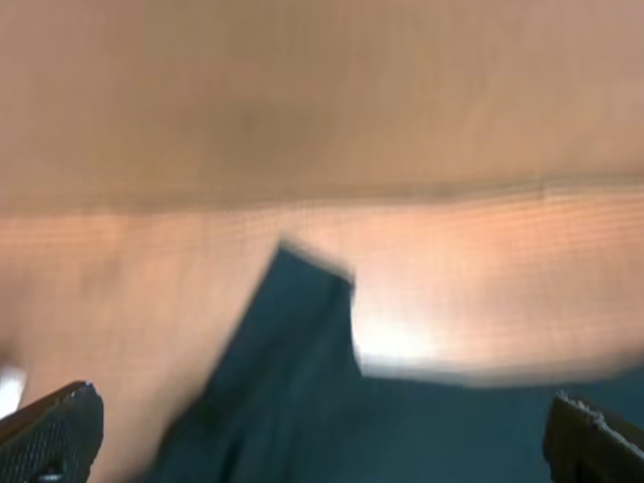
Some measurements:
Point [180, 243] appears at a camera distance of 42.6 centimetres.
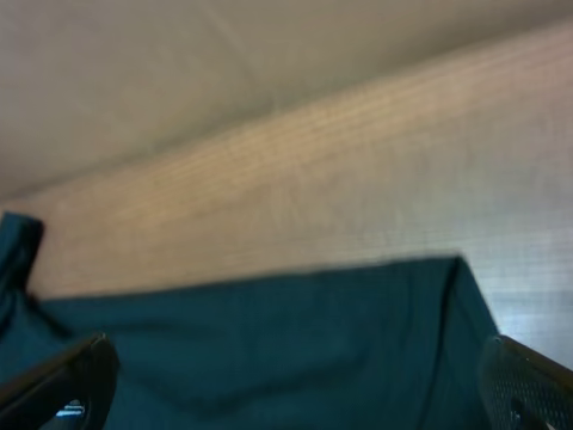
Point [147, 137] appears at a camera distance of 37.0 centimetres.
